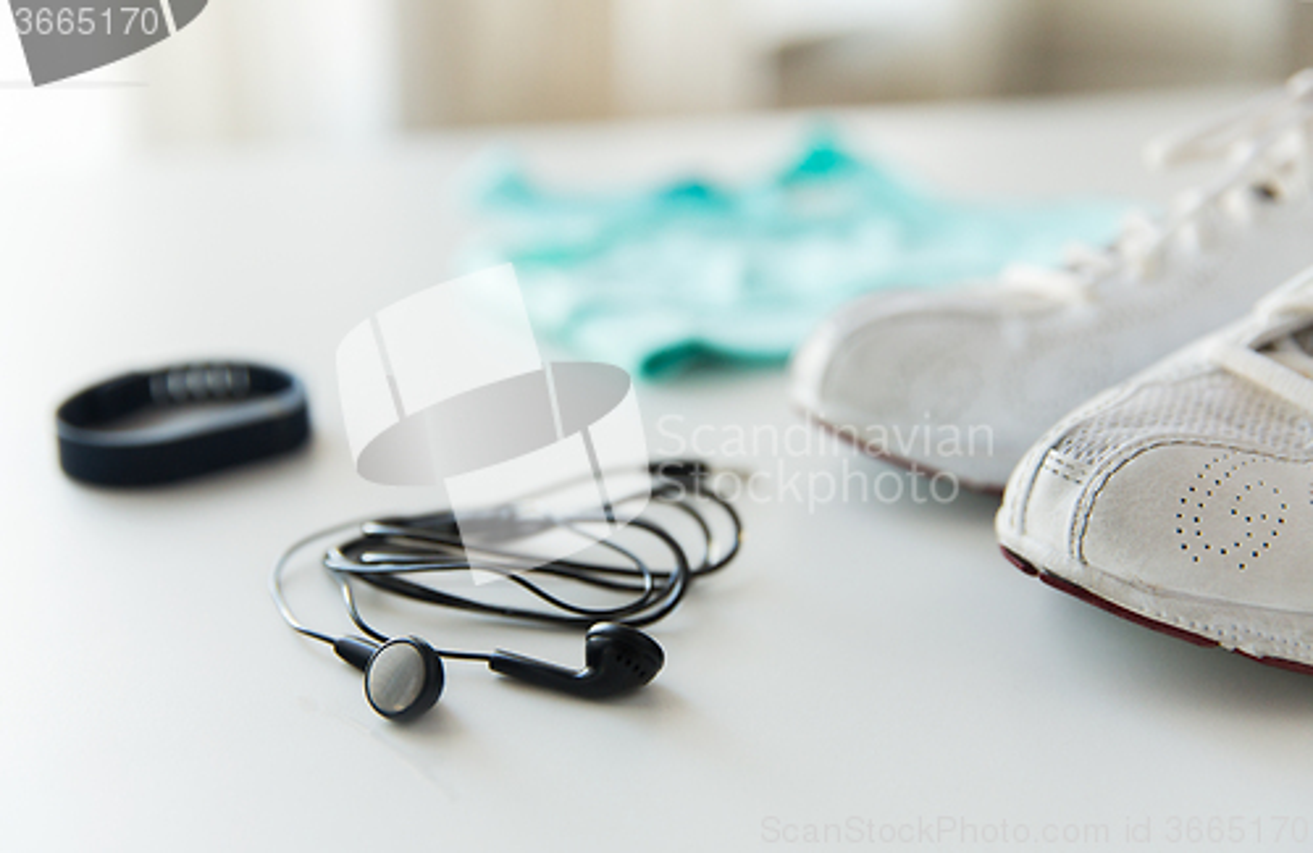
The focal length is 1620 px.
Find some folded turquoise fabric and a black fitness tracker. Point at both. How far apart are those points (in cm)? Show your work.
Folded turquoise fabric: pixel (749, 255), depth: about 62.9 cm
Black fitness tracker: pixel (190, 439), depth: about 42.2 cm
Offset in the image plane: about 17.2 cm
Depth offset = 62.9 - 42.2 = 20.7 cm
Total distance = sqrt(offset in the image plane^2 + depth offset^2) = sqrt(17.2^2 + 20.7^2) = 26.9 cm
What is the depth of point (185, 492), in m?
0.421
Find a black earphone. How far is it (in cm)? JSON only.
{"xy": [445, 552], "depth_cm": 38.5}
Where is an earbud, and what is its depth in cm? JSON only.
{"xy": [600, 662], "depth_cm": 33.2}
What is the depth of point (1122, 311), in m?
0.419
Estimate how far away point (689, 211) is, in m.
0.697
